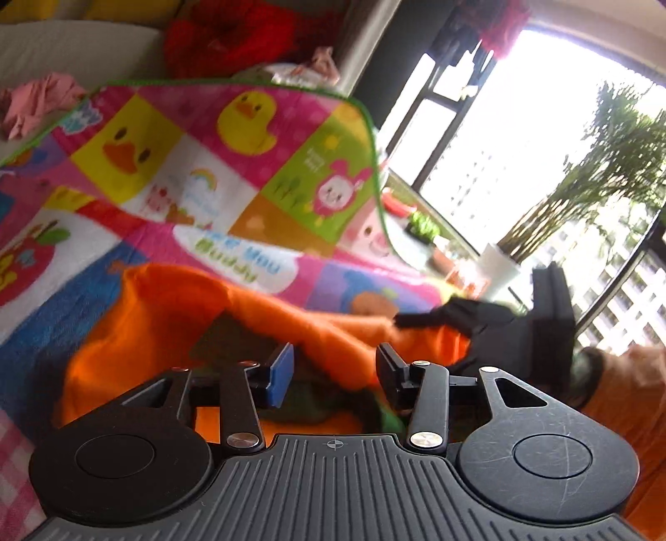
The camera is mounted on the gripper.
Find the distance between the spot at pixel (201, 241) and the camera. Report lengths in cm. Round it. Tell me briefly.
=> Close to 31cm.
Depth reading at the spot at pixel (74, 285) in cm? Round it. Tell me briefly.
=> Around 20cm.
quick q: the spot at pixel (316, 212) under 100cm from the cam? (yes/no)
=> yes
